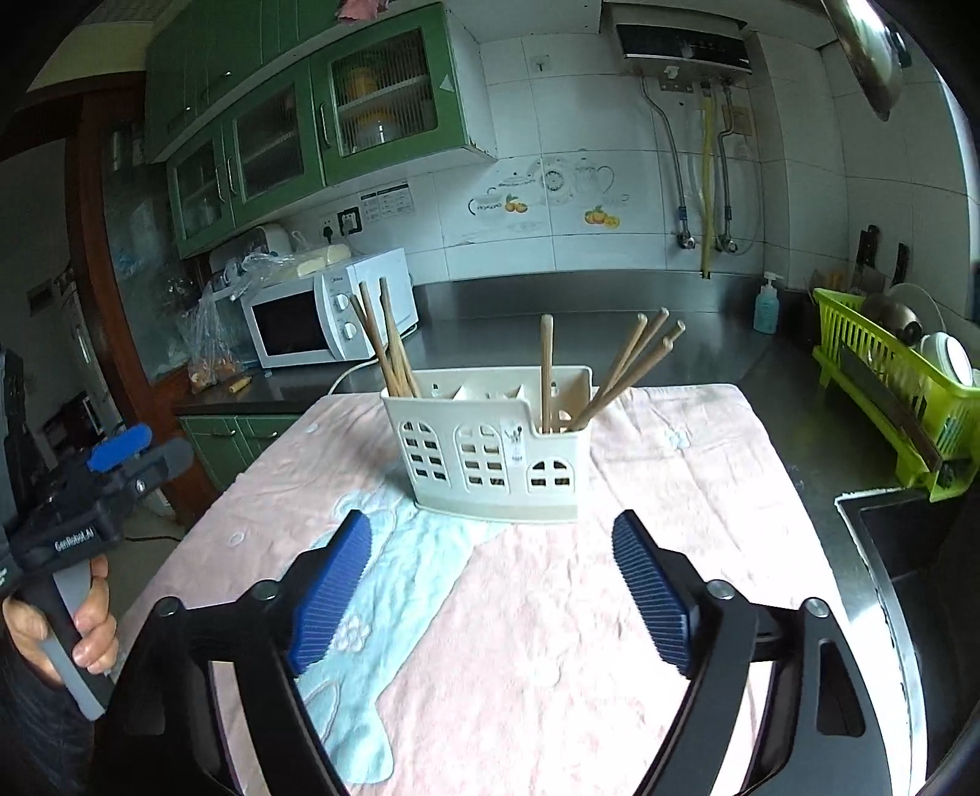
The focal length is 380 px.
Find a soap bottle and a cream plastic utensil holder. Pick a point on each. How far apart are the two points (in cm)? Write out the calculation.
Soap bottle: at (767, 302), depth ≈ 74.9 cm
Cream plastic utensil holder: at (478, 457), depth ≈ 35.1 cm
Gap in the image plane ≈ 80.5 cm
Depth gap = 74.9 - 35.1 = 39.8 cm
Total distance = √(gap in the image plane² + depth gap²) = √(80.5² + 39.8²) = 89.8 cm
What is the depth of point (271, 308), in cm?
91.0
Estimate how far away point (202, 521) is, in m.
0.430
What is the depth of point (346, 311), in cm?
85.1
